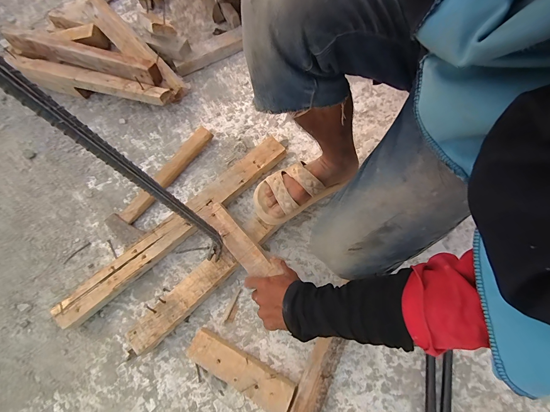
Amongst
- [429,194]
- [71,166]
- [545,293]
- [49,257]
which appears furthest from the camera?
[71,166]

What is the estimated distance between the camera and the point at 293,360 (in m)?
0.54

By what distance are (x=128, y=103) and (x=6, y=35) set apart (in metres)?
0.34

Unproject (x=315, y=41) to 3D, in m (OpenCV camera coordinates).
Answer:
(0.039, -0.158, 0.255)

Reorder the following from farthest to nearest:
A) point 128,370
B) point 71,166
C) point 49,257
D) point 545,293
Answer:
1. point 71,166
2. point 49,257
3. point 128,370
4. point 545,293

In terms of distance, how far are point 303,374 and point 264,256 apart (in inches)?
9.02

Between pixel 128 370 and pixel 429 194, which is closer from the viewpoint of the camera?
pixel 429 194

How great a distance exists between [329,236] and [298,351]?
28.0 centimetres

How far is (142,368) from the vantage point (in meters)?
0.56

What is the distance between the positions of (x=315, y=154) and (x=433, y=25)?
0.55 metres

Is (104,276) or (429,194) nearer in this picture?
(429,194)

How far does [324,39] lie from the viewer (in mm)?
256

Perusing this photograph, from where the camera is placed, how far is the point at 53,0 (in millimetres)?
986

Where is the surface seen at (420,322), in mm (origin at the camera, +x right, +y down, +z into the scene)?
(150, 119, 275)

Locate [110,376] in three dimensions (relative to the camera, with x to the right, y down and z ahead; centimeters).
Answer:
(-33.0, 34.3, 56.5)

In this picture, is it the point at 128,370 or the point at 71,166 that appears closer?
the point at 128,370

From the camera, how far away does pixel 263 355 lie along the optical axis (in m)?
0.55

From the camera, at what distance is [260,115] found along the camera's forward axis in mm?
734

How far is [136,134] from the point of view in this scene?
756mm

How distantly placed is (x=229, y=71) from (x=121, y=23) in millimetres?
304

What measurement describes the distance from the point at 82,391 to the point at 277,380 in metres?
0.40

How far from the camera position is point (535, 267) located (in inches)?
5.12

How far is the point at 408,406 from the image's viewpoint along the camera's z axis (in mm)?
498
